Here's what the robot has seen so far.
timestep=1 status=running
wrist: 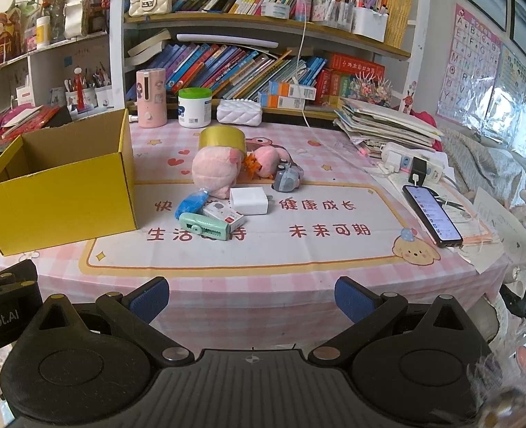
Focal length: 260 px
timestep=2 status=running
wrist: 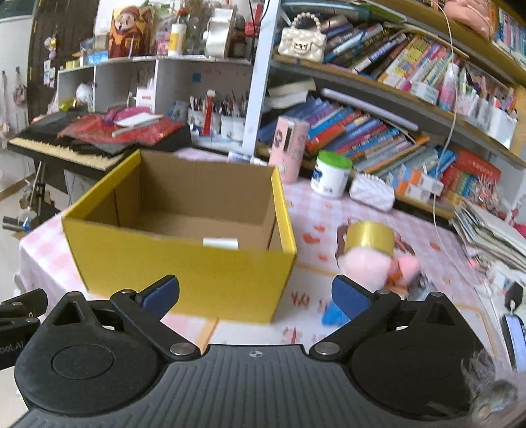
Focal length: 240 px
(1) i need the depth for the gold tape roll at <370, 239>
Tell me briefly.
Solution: Estimated at 13.1 inches.
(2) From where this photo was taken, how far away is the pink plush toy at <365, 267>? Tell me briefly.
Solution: About 11.5 inches.
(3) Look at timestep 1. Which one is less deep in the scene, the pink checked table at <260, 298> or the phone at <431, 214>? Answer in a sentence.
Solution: The pink checked table is nearer.
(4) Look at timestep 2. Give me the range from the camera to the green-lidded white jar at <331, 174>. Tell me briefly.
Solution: 22.2 inches, roughly.
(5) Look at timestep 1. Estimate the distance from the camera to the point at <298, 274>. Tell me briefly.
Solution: About 11.9 inches from the camera.
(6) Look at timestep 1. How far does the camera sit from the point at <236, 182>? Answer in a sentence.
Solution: The depth is 17.5 inches.
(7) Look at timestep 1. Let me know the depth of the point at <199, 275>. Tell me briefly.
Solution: 11.1 inches, roughly.
